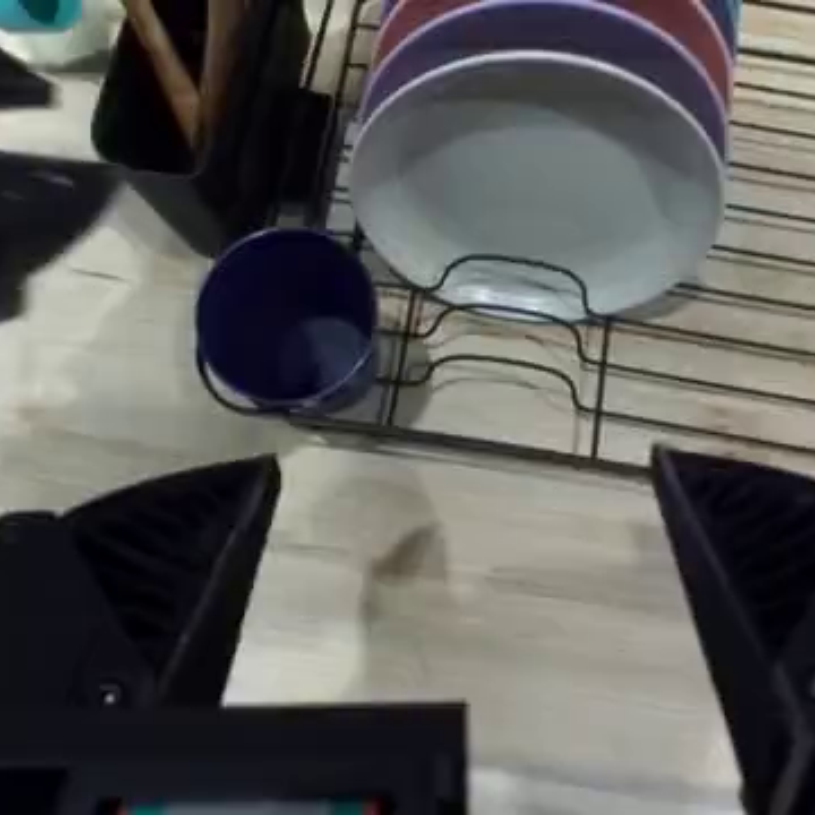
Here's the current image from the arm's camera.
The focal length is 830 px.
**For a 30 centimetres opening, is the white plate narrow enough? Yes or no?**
Yes.

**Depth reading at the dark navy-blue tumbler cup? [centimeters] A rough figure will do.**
41 centimetres.

